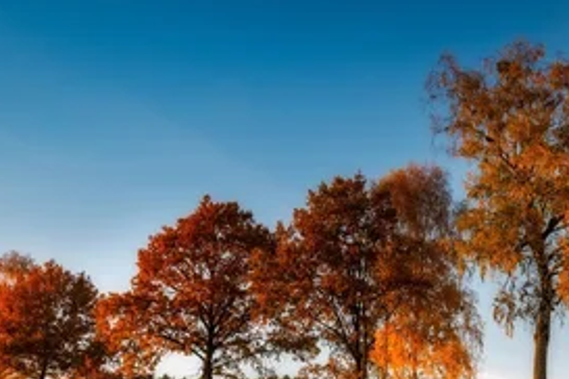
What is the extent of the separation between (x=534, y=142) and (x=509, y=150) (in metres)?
1.40

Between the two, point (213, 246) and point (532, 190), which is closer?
point (532, 190)

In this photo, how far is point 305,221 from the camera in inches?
1513

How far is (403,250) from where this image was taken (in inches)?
1476

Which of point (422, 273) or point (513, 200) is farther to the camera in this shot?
point (422, 273)

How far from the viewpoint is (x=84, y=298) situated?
53.2 metres

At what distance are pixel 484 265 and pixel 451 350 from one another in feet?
21.4

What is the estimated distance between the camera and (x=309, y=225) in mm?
38233

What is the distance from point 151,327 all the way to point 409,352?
12390mm

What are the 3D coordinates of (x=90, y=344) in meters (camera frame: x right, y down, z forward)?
(-12.05, 9.70, 51.61)

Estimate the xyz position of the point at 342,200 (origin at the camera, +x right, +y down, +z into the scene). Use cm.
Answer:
(272, 56, 3847)

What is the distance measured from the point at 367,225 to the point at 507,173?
28.6 feet

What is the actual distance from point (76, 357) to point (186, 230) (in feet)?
51.5

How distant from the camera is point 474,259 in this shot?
99.4 feet

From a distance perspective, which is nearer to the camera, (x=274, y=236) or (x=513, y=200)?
(x=513, y=200)

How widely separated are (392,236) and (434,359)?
6175 millimetres

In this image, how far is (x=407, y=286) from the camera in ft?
119

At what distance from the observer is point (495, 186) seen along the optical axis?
102 feet

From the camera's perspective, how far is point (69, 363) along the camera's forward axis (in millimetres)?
51516

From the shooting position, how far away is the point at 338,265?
37.8 meters

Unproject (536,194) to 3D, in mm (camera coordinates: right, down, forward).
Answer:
(9303, 198, 30369)
